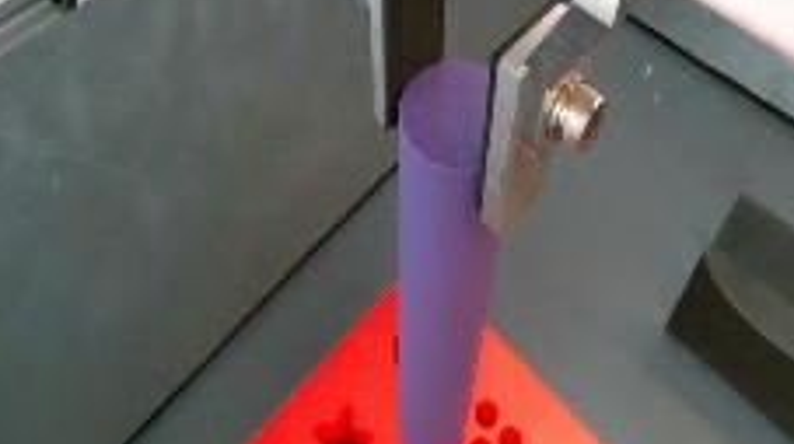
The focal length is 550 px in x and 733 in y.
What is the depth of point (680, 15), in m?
0.58
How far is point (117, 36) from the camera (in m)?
0.37
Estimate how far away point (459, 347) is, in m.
0.20
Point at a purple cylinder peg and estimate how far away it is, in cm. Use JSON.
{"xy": [445, 256], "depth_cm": 16.5}
